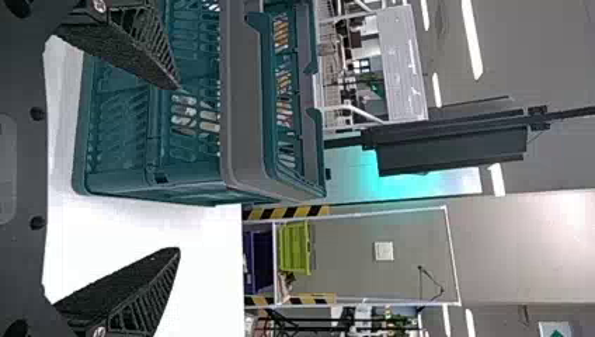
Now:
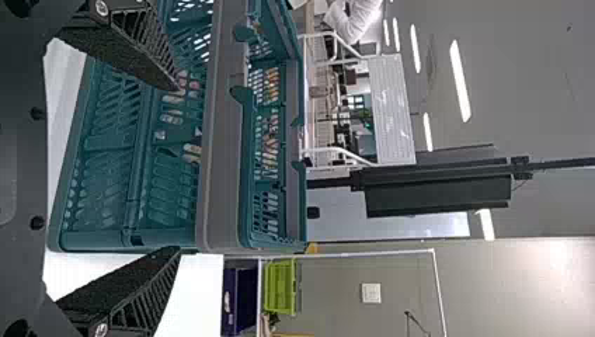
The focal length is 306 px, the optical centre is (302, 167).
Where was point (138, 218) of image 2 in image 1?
[160, 156]
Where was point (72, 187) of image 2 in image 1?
[90, 131]
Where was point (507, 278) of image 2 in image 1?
[519, 232]
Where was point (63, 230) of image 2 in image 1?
[88, 172]
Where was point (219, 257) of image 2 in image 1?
[237, 212]
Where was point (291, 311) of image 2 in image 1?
[306, 270]
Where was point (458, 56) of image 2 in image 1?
[470, 9]
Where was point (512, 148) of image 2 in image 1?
[527, 103]
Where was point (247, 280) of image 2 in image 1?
[263, 242]
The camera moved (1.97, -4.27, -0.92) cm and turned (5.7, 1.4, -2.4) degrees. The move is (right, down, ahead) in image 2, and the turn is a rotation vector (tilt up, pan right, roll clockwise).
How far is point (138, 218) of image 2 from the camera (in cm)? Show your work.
Match in image 1: (160, 156)
Lens distortion: small
Without the rotation = (160, 156) rotated by (-5.7, -1.4, 2.4) degrees = (151, 180)
Disparity in y = 180 − 218 = -38 px
Pixels from centre = 180 − 167 = 13 px
Depth = (focal length × move down − pixels from centre × move ahead) / disparity = (306 × (-4.27) − 13 × (-0.92)) / (-38) = (-1306.62 − (-11.96)) / (-38) = -1294.66 / (-38) = 34.1 cm
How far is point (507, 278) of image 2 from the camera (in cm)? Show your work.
Match in image 1: (519, 232)
Lens distortion: small
Without the rotation = (519, 232) rotated by (-5.7, -1.4, 2.4) degrees = (510, 272)
Disparity in y = 272 − 278 = -6 px, too small to triangulate
Depth by eye ≈ 195.1 cm
